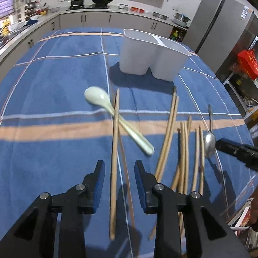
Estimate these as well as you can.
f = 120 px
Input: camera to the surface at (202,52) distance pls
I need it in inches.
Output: The camera is 48 in from the surface at (202,52).
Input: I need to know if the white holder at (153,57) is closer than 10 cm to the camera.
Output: no
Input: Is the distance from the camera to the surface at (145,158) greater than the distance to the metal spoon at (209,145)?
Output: no
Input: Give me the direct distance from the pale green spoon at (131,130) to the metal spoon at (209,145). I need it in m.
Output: About 0.17 m, straight-line.
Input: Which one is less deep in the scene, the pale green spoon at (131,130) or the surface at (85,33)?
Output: The pale green spoon at (131,130) is closer to the camera.
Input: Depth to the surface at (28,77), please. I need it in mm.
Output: About 197 mm.
